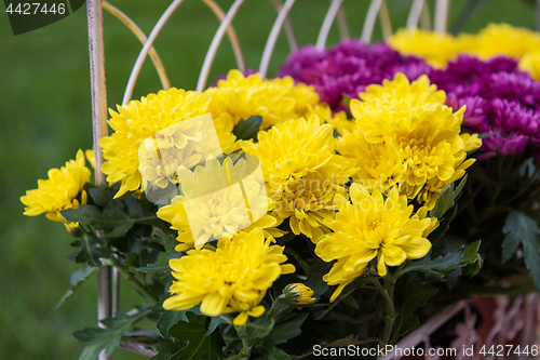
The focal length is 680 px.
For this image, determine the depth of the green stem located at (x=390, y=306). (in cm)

37.1cm

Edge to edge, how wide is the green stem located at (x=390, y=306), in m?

0.004m

